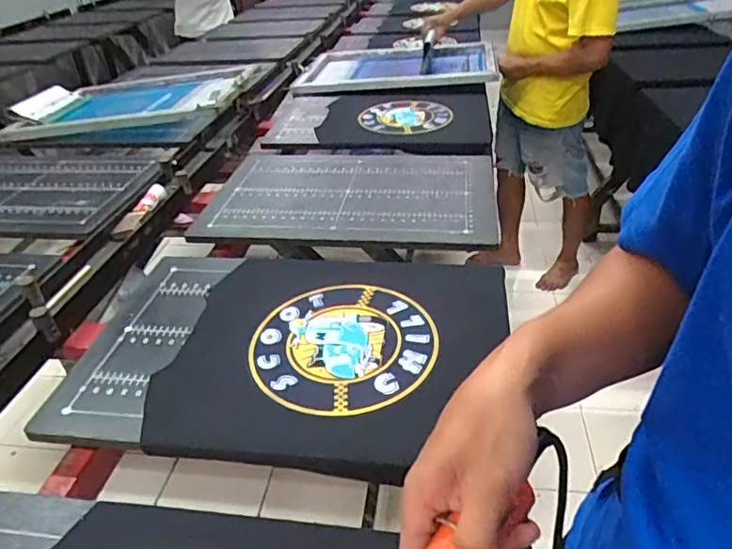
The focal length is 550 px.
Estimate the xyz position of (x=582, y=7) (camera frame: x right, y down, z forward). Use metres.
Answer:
(0.624, -0.770, 1.582)

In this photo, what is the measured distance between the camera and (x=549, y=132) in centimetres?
203.1

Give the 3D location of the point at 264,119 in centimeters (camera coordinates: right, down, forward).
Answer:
(-32.0, -49.0, 173.9)

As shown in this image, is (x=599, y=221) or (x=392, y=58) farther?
(x=599, y=221)

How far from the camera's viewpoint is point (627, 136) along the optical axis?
5.775ft

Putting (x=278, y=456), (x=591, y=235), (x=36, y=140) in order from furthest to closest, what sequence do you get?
1. (x=591, y=235)
2. (x=36, y=140)
3. (x=278, y=456)

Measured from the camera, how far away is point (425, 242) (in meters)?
1.041

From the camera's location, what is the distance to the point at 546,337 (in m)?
0.351

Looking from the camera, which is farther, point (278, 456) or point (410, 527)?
point (278, 456)

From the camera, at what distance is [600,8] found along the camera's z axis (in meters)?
1.591

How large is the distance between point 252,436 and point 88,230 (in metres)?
0.747

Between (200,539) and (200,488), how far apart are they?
12.2 cm

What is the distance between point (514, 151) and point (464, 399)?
212.2cm

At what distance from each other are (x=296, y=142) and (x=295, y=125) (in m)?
0.107

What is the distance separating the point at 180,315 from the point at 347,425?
14.22 inches

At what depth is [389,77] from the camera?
198.5 centimetres

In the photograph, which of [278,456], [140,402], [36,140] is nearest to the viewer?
[278,456]

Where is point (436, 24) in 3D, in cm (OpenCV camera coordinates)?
(23.5, -83.6, 183.9)

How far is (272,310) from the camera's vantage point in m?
0.863

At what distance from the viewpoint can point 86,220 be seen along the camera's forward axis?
46.50 inches

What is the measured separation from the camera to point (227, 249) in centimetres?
109.9

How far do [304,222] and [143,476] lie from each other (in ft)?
1.897
